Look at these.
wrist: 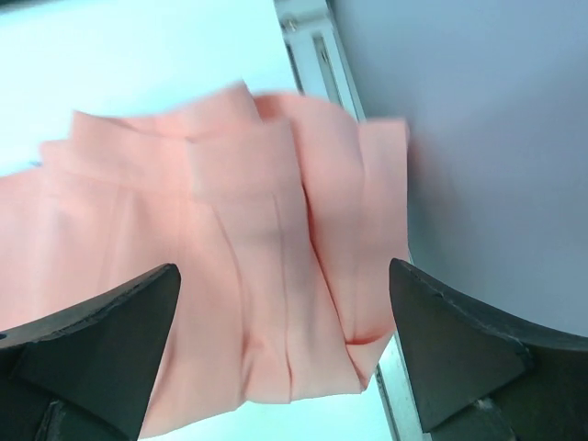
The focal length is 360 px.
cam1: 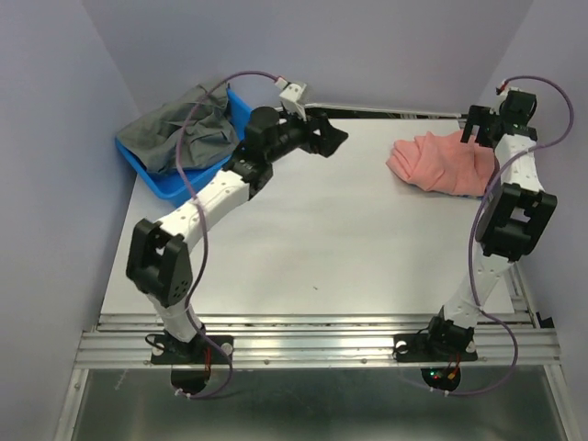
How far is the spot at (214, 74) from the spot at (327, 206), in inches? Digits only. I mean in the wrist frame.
6.0
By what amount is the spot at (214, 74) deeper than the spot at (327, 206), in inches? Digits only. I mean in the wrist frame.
2.1
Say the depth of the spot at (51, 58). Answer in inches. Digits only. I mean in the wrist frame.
11.6
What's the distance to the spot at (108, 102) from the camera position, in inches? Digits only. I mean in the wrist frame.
11.7
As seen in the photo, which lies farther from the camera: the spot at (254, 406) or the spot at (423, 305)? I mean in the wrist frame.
spot at (254, 406)
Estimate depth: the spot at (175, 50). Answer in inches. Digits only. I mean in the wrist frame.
11.8
